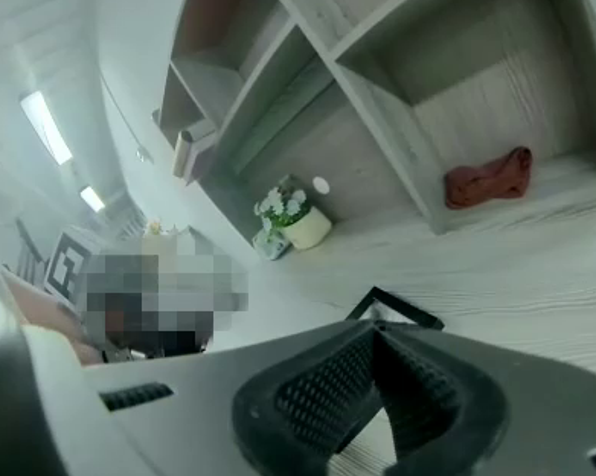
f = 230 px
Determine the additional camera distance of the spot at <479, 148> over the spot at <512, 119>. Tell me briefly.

By about 6.3 cm.

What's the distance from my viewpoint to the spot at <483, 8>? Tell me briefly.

Looks like 13.5 cm.

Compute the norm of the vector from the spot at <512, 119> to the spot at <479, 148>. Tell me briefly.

The distance is about 7.1 cm.

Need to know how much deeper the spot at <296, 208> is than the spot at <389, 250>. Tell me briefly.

That's about 19.4 cm.

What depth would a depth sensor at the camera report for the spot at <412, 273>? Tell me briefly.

27.3 cm.

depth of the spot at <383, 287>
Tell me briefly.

Approximately 29.7 cm.

